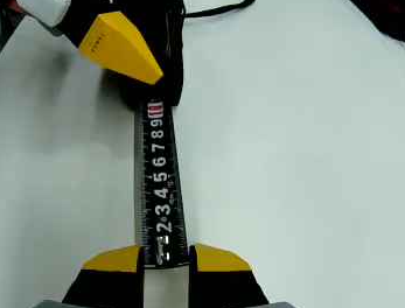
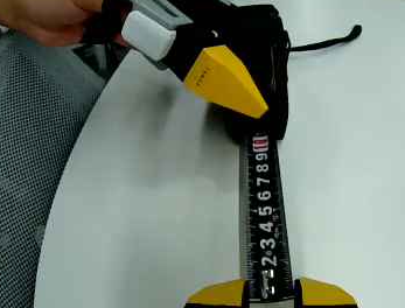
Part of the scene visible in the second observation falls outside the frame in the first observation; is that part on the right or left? left
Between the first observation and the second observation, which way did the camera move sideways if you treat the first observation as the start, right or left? left
